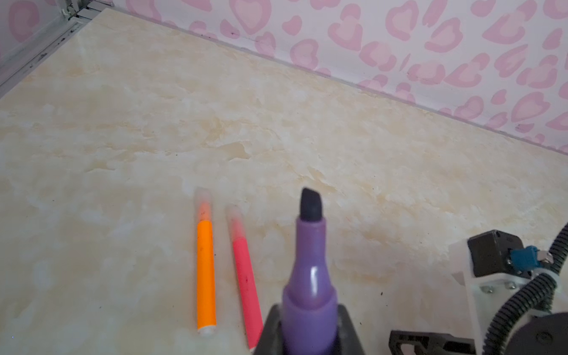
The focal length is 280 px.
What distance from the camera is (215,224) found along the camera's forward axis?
0.320 m

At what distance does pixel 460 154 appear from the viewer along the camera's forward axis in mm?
502

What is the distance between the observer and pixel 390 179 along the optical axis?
0.422m

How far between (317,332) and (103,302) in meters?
0.255

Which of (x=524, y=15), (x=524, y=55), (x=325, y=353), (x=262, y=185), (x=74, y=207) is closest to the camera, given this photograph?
(x=325, y=353)

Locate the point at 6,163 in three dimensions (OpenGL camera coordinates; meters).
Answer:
(-0.274, 0.015, -0.306)

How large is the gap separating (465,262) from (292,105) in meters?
0.326

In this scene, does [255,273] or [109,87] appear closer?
[255,273]

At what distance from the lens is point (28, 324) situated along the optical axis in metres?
0.242

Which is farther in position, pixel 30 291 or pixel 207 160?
pixel 207 160

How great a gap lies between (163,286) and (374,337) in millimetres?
210

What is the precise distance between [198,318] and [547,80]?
28.25 inches

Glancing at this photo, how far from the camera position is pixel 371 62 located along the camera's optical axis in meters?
0.541

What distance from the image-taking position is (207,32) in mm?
535

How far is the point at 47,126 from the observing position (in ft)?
1.112

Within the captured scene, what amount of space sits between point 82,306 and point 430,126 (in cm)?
56.0

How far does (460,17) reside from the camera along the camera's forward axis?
1.510 ft

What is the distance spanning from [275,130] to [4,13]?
404 mm

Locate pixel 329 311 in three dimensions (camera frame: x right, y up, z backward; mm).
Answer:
(12, -31, -72)

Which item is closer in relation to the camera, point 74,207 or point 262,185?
point 74,207

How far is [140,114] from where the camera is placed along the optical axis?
37.9cm

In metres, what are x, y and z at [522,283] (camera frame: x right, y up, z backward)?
(0.164, -0.068, -0.187)

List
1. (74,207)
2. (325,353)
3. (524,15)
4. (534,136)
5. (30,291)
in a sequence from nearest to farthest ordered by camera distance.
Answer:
(325,353), (30,291), (74,207), (524,15), (534,136)
